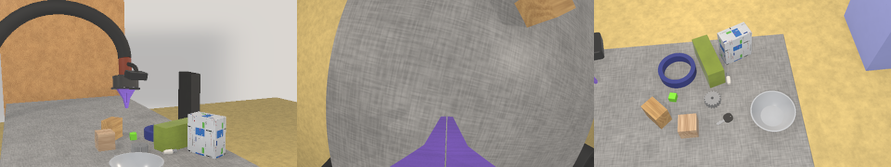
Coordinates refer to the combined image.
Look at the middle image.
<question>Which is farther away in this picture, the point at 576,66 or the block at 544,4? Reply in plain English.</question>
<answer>That's the point at 576,66.</answer>
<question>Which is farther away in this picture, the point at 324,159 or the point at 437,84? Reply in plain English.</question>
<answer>That's the point at 324,159.</answer>
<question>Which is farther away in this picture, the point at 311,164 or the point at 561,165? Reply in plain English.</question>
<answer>That's the point at 311,164.</answer>
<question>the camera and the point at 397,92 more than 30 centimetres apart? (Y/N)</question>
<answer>N</answer>
